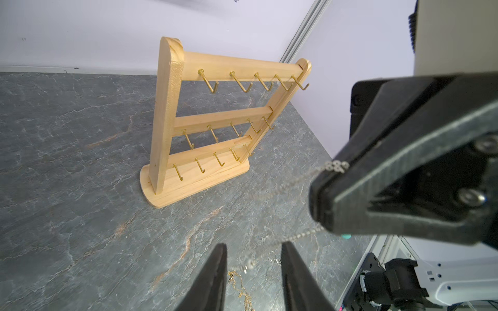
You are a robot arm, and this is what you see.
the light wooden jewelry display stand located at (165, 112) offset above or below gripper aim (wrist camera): 3.9 cm up
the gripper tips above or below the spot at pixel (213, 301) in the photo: above
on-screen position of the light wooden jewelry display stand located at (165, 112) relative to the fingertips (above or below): above
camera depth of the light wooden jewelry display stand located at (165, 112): 18.9 cm
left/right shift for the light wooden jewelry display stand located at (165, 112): 9.2 cm left
